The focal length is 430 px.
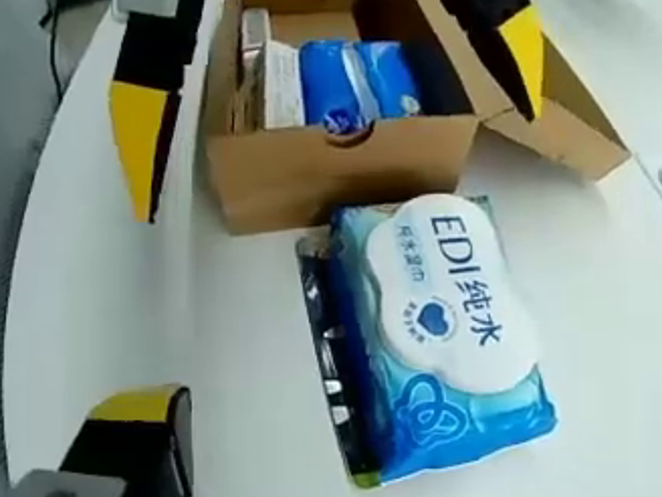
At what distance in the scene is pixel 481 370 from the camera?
0.173m

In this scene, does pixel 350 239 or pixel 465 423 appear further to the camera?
pixel 350 239

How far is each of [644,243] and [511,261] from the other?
133 mm

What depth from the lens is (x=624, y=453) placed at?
0.202 metres

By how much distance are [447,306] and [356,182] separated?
3.90 inches

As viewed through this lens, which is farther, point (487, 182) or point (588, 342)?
point (487, 182)

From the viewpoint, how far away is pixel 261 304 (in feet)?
0.860

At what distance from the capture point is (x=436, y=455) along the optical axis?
0.585ft

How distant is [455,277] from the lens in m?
0.198

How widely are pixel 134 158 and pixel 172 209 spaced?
0.569 ft

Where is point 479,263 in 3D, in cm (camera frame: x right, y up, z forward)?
(7.3, -0.8, 20.3)

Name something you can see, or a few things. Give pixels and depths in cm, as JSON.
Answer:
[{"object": "shoe box", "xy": [348, 162], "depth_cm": 23.6}, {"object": "wipes pack", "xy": [434, 334], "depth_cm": 18.1}, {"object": "white table", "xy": [660, 344], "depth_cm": 23.8}]

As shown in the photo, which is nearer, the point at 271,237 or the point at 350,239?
the point at 350,239

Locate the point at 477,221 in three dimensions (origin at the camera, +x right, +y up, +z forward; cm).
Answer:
(7.8, 1.4, 21.9)

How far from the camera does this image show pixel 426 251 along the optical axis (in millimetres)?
206

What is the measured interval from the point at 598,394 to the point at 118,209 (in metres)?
0.359

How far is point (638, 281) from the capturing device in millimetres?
265

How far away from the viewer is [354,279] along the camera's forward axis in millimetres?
218
